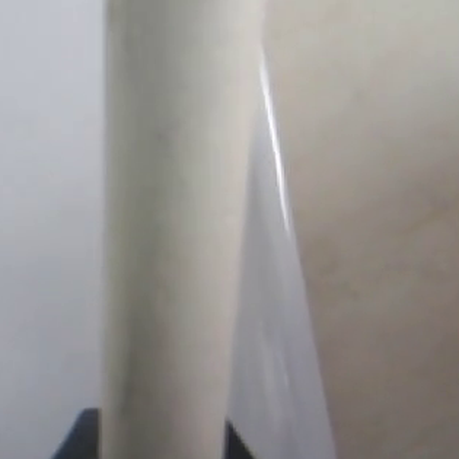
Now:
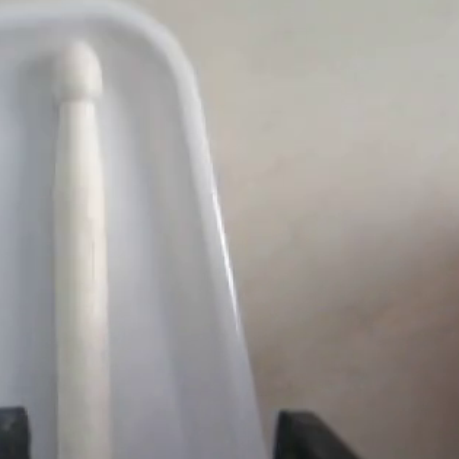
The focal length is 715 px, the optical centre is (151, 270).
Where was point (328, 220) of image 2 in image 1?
[401, 77]
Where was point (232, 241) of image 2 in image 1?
[277, 103]
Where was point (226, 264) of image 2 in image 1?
[270, 132]
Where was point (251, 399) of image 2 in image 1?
[297, 304]
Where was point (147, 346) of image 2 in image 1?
hidden
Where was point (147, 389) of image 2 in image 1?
hidden
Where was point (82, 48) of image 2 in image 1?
out of view
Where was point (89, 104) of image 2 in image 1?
out of view
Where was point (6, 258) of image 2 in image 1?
out of view
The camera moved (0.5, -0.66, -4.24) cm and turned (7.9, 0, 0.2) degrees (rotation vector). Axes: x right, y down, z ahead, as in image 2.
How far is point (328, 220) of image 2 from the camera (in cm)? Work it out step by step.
Match in image 1: (401, 77)
Lens distortion: small
Corrected for the turn = (401, 77) rotated by (-7.9, 0, -0.2) degrees = (394, 179)
Shift in x = 394 - 328 = 66 px
Pixels from centre = 394 - 151 = 243 px
Depth = (focal length * move right - pixels from centre * move ahead) / shift = (715 * 0.5 - 243 * (-4.24)) / 66 = (357.5 - (-1030.32)) / 66 = 1387.82 / 66 = 21.0 cm
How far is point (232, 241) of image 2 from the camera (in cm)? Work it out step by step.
Match in image 1: (277, 103)
Lens distortion: small
Corrected for the turn = (277, 103) rotated by (-7.9, 0, -0.2) degrees = (274, 204)
Shift in x = 274 - 232 = 42 px
Pixels from centre = 274 - 151 = 123 px
Depth = (focal length * move right - pixels from centre * move ahead) / shift = (715 * 0.5 - 123 * (-4.24)) / 42 = (357.5 - (-521.52)) / 42 = 879.02 / 42 = 20.9 cm
